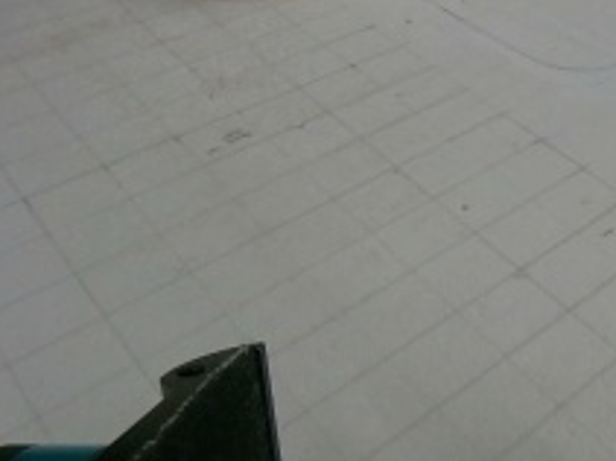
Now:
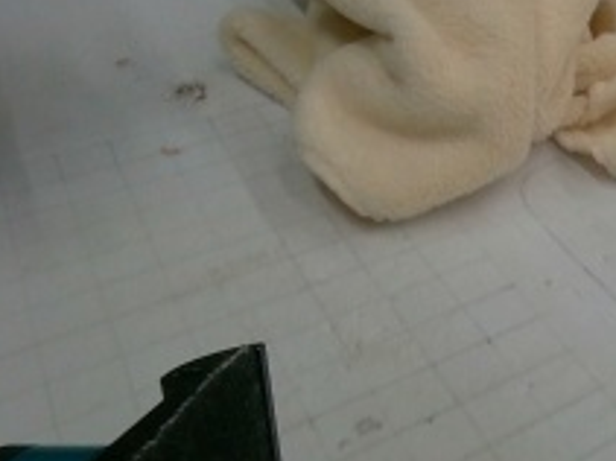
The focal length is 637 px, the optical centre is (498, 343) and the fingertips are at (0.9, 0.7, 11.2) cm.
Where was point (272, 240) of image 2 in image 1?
[117, 10]
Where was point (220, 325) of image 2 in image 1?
[68, 76]
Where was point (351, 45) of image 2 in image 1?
out of view
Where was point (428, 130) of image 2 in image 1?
out of view
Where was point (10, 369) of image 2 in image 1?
out of view
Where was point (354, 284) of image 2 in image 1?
[210, 37]
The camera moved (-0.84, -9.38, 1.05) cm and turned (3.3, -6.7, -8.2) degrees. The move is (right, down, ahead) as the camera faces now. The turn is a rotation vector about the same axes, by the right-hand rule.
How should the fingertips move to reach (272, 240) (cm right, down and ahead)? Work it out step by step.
Same point in image 1: (117, 10)
Lens distortion: small
With the camera's turn undone = (117, 10) rotated by (-3.3, 6.7, 8.2) degrees = (264, 31)
Shift in y = 31 - 240 = -209 px
Pixels from centre = 31 - 343 = -312 px
Depth = (focal length * move down - pixels from centre * move ahead) / shift = (637 * (-9.38) - (-312) * 1.05) / (-209) = (-5975.06 - (-327.6)) / (-209) = -5647.46 / (-209) = 27.0 cm
Right of the camera = (x - centre x) * depth / focal length = (272 - 498) * 27.0 / 637 = -9.6 cm
Down from the camera = (y - centre y) * depth / focal length = (240 - 343) * 27.0 / 637 = -4.4 cm
Offset = (right, down, depth) - fingertips = (-9.6, -4.4, 27.0) - (0.9, 0.7, 11.2) = (-10.5, -5.1, 15.8) cm
If I closed now, would that point be between the fingertips? no
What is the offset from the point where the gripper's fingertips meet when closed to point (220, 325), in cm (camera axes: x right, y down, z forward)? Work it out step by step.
Same point in image 1: (68, 76)
Lens distortion: small
With the camera's turn undone = (68, 76) rotated by (-3.3, 6.7, 8.2) degrees = (212, 85)
Shift in y = 85 - 325 = -240 px
Pixels from centre = 85 - 343 = -258 px
Depth = (focal length * move down - pixels from centre * move ahead) / shift = (637 * (-9.38) - (-258) * 1.05) / (-240) = (-5975.06 - (-270.9)) / (-240) = -5704.16 / (-240) = 23.8 cm
Right of the camera = (x - centre x) * depth / focal length = (220 - 498) * 23.8 / 637 = -10.4 cm
Down from the camera = (y - centre y) * depth / focal length = (325 - 343) * 23.8 / 637 = -0.7 cm
Offset = (right, down, depth) - fingertips = (-10.4, -0.7, 23.8) - (0.9, 0.7, 11.2) = (-11.3, -1.4, 12.6) cm
If I closed now, would that point be between the fingertips? no
